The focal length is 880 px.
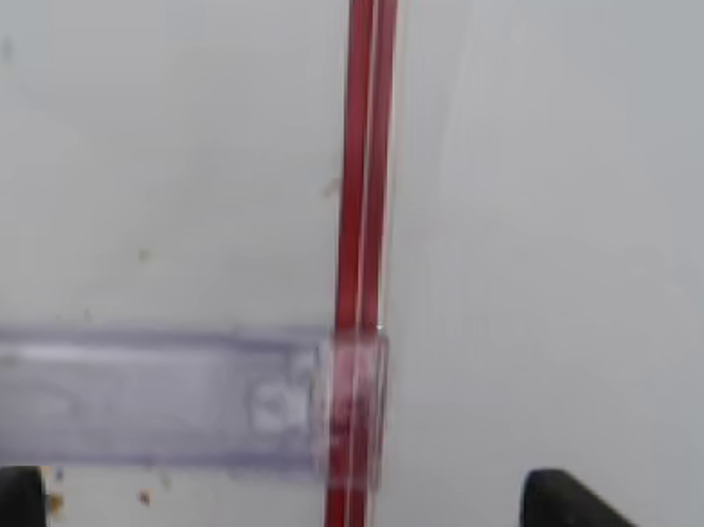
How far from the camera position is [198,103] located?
195mm

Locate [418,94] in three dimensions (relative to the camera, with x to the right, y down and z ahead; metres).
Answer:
(0.015, -0.038, 0.199)

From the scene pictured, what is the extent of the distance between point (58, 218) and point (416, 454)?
0.104 metres

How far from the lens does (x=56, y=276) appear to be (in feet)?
0.658

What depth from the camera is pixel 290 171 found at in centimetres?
20.0

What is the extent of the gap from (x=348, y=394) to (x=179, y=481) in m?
0.048

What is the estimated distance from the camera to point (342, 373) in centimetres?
21.3

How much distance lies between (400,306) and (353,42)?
62 millimetres

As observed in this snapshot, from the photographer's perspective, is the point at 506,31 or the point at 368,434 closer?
the point at 506,31

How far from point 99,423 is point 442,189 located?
100 mm

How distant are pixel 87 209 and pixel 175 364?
0.042 meters

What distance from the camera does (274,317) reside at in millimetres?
208

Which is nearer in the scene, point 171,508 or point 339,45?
point 339,45

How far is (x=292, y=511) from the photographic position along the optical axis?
22.1cm

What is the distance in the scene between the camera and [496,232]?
0.208 m

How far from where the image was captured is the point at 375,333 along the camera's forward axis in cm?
21.1

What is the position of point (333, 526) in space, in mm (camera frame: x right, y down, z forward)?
(-5, 67, 223)

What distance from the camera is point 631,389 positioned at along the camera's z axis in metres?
0.221

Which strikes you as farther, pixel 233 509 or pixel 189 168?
pixel 233 509

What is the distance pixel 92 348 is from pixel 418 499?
90mm

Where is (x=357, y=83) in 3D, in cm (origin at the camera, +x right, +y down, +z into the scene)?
(0.1, -4.0, 19.7)
